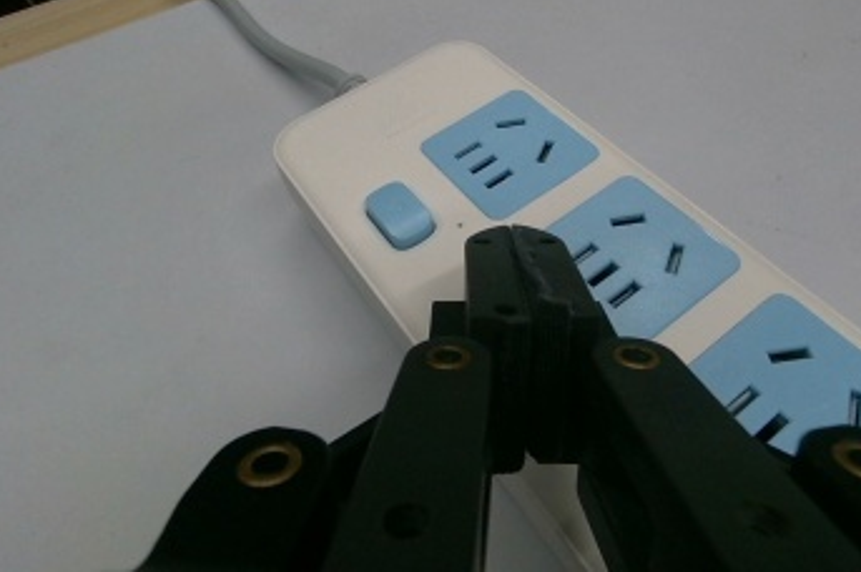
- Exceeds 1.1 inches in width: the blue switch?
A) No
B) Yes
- A)
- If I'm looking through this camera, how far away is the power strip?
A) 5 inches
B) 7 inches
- A)
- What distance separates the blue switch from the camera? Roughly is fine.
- 5 inches
